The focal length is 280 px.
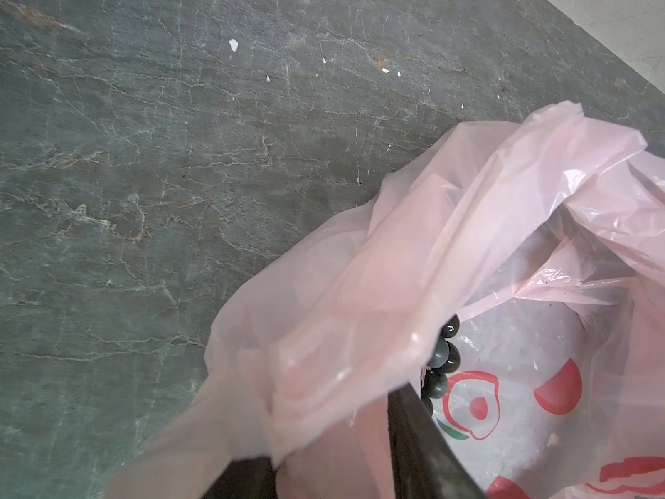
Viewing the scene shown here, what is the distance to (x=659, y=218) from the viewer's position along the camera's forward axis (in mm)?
158

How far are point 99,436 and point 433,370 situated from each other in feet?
0.60

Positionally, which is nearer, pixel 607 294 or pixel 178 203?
pixel 178 203

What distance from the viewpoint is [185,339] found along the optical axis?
16.3 cm

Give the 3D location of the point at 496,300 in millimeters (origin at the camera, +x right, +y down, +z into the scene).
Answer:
(135, 38, 224)

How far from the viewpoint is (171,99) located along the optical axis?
0.19 metres

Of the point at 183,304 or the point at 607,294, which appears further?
the point at 607,294

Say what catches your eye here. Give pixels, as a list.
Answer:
- plastic bag (377, 281)

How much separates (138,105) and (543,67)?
435 millimetres

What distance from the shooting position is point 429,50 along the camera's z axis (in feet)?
0.90

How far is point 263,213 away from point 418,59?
0.703ft

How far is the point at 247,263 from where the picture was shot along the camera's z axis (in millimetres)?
180

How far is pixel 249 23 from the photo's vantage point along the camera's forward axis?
0.22 metres

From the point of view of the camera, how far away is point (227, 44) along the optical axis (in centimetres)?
21.0

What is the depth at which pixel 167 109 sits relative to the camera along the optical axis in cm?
18.7

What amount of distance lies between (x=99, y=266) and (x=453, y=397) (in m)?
0.24

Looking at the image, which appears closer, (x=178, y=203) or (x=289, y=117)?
(x=178, y=203)

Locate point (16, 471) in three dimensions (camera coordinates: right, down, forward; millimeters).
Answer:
(-140, 92, 134)
